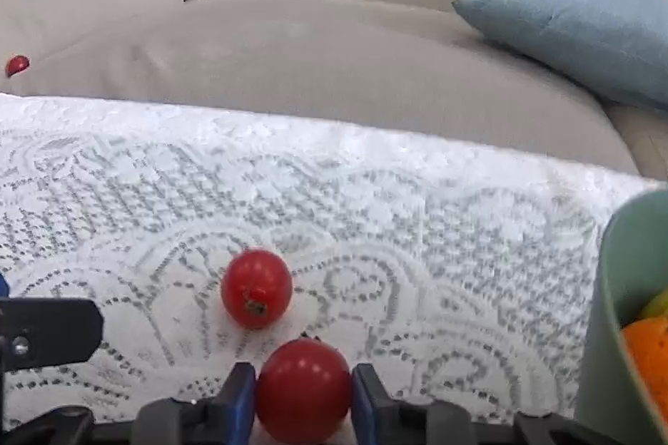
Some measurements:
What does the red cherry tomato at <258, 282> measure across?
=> about 1.1 inches
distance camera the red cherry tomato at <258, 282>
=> about 7.9 inches
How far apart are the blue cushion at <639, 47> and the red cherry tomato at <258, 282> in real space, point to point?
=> about 20.7 inches
